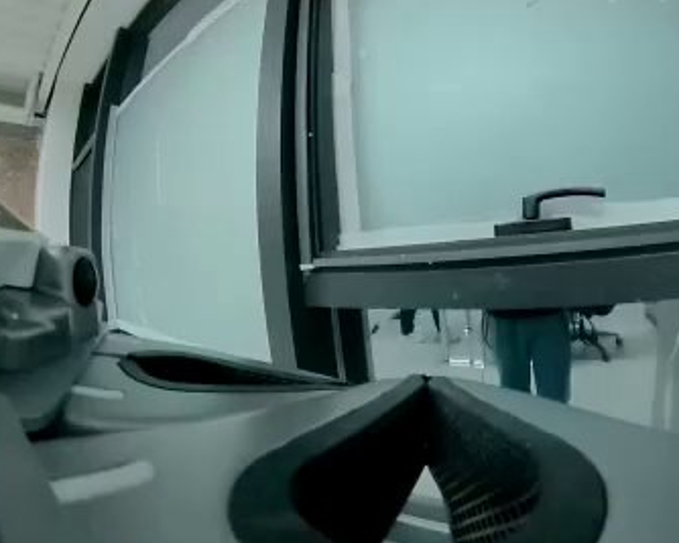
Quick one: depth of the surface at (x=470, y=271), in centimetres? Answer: 50.9cm.
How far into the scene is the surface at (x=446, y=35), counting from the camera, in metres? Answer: 0.532m.
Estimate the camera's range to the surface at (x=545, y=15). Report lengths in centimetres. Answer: 38.9cm.
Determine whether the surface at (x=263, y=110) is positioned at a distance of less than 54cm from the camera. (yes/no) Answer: No.
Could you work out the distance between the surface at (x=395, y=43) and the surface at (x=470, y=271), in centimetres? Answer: 57.3cm.
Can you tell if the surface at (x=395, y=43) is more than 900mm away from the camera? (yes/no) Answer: No.
